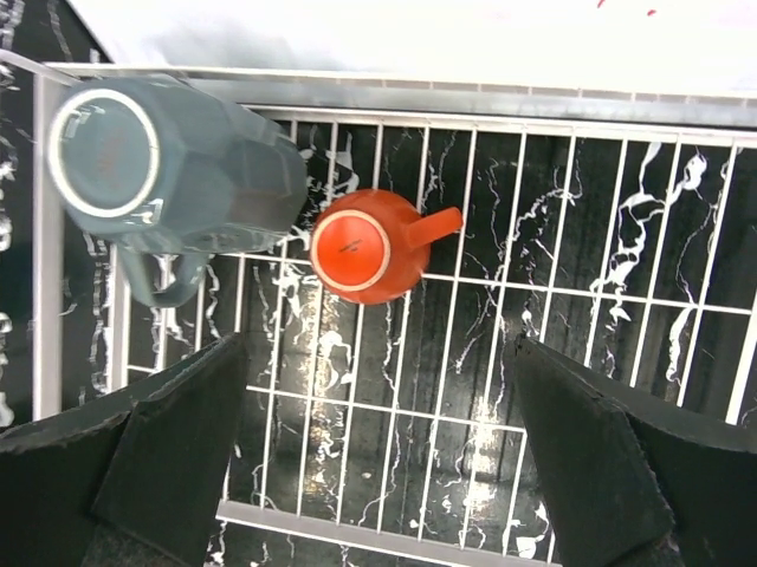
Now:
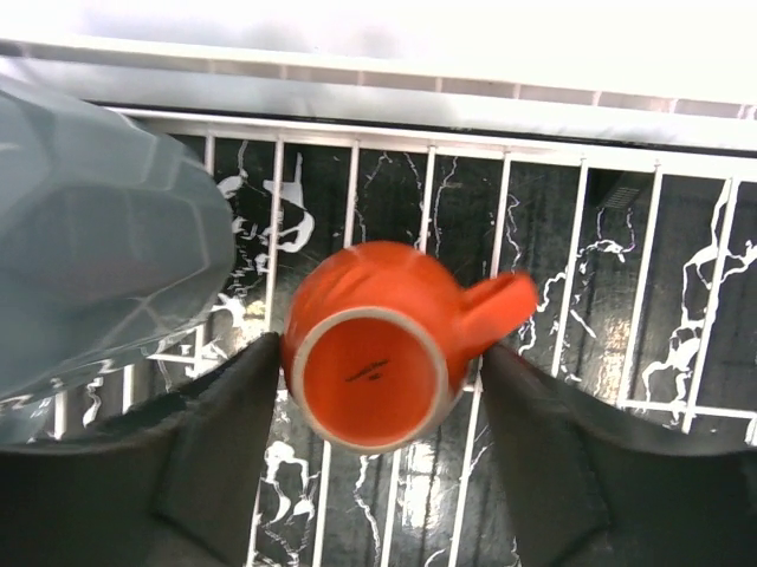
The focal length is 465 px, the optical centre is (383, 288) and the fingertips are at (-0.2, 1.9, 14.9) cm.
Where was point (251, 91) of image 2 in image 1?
[320, 92]
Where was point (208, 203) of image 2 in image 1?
[290, 157]
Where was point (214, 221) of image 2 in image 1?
[293, 168]
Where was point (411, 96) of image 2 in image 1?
[415, 92]
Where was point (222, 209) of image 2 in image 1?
[300, 164]
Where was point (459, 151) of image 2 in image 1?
[446, 125]
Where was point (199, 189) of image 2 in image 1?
[286, 149]
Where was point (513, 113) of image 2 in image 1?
[480, 101]
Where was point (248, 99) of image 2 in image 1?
[319, 97]
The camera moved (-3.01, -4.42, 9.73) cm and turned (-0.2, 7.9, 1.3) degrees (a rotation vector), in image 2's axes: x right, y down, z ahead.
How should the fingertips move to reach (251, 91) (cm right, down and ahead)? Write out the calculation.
Same point in image 1: (320, 92)
Lens distortion: small
Corrected for the turn = (320, 92) rotated by (0.2, -7.9, -1.3) degrees = (248, 87)
Parallax in y = 87 - 91 = -4 px, too small to triangulate
Depth ≈ 15.8 cm
Right of the camera = (x - centre x) * depth / focal length = (251 - 383) * 15.8 / 465 = -4.5 cm
Down from the camera = (y - centre y) * depth / focal length = (91 - 288) * 15.8 / 465 = -6.7 cm
Offset = (right, down, depth) - fingertips = (-4.5, -6.7, 15.8) - (-0.2, 1.9, 14.9) = (-4.3, -8.6, 0.9) cm
Would the fingertips close on that exact spot? no
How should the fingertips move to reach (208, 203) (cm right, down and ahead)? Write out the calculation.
Same point in image 1: (290, 157)
Lens distortion: small
Corrected for the turn = (290, 157) rotated by (0.2, -7.9, -1.3) degrees = (218, 153)
Parallax in y = 153 - 203 = -50 px
Pixels from centre = 153 - 288 = -135 px
Depth = (focal length * move down - pixels from centre * move ahead) / parallax = (465 * (-4.42) - (-135) * 9.73) / (-50) = (-2055.3 - (-1313.55)) / (-50) = -741.75 / (-50) = 14.8 cm
Right of the camera = (x - centre x) * depth / focal length = (208 - 383) * 14.8 / 465 = -5.6 cm
Down from the camera = (y - centre y) * depth / focal length = (203 - 288) * 14.8 / 465 = -2.7 cm
Offset = (right, down, depth) - fingertips = (-5.6, -2.7, 14.8) - (-0.2, 1.9, 14.9) = (-5.4, -4.6, -0.1) cm
Would the fingertips close on that exact spot? no
